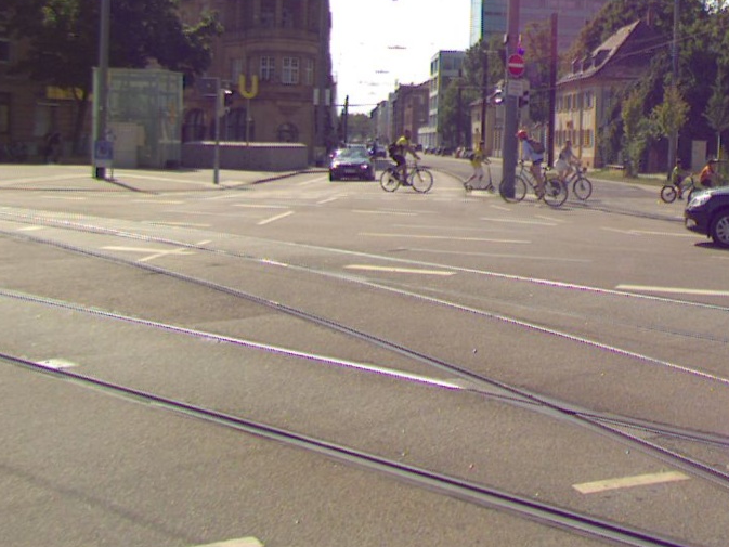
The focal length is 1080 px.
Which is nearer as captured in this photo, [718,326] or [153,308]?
[718,326]

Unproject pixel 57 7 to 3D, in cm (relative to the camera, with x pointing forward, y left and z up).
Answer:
(5777, 1530, 1321)

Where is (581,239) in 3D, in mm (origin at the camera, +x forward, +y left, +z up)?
(15883, -3253, 466)

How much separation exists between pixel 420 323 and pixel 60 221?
1175 cm

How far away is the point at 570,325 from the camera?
29.1ft

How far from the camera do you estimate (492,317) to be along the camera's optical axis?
921 cm

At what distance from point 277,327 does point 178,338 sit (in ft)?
2.56

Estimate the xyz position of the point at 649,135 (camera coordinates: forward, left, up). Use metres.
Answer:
(71.04, -19.38, 8.92)

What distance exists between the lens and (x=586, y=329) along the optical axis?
858cm

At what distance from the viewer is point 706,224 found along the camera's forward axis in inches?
634

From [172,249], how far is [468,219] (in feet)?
22.2

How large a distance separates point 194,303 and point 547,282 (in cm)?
365

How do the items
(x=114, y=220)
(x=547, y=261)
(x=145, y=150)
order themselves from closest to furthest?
(x=547, y=261), (x=114, y=220), (x=145, y=150)

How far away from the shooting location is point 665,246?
15.2m

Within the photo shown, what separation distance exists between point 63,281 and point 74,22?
1920 inches

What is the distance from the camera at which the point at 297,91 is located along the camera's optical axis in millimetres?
78109

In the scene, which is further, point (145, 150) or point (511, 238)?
point (145, 150)

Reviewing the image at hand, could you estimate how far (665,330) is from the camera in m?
8.54

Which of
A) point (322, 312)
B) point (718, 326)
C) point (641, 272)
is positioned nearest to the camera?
point (718, 326)

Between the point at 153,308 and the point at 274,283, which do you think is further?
the point at 274,283

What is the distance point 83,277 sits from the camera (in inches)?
471

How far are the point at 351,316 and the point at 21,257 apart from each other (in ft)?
19.7

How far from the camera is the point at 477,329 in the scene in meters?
8.51
